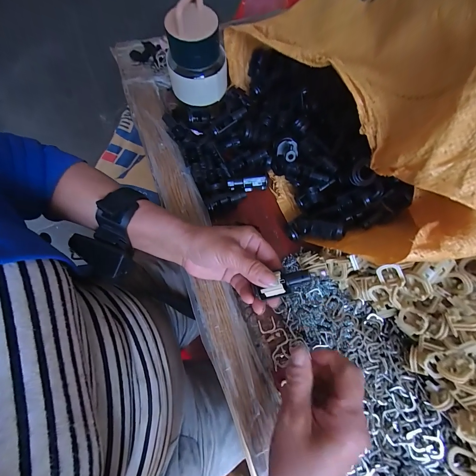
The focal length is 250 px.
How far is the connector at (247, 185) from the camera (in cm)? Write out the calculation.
Edges: (227, 186), (268, 182)
Real span ≈ 5.4 cm
Span in pixels = √((268 − 227)² + (186 − 182)²) = 41 px
Distance from the camera = focal length × real span / span in pixels = 250 × 5.4 / 41 = 32.9 cm
